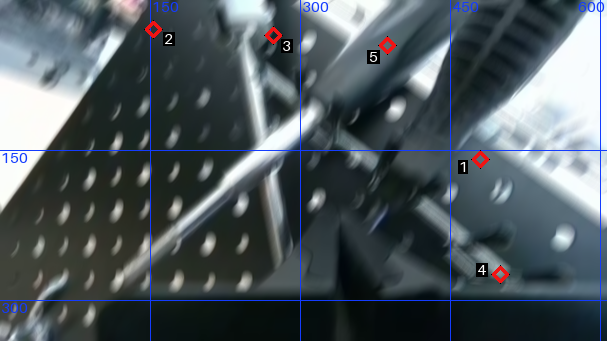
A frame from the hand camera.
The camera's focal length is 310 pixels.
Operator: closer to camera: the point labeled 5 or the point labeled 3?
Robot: Looks like the point labeled 5.
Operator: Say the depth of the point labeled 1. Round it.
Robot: 0.12 meters or so.
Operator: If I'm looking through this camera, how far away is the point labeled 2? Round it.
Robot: Its depth is about 0.17 meters.
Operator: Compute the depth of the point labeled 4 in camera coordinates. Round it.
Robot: Estimated at 0.11 meters.
